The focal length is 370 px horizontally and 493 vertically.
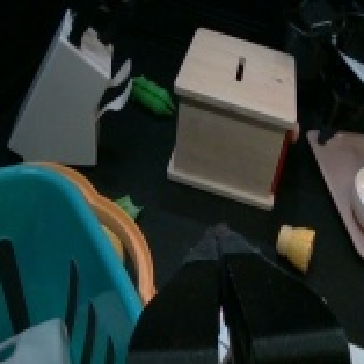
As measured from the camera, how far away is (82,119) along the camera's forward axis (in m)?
0.498

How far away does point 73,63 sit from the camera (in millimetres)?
468

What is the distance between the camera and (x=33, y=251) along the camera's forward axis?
0.337 metres

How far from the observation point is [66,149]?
0.518 m

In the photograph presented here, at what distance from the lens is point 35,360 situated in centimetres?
32.2
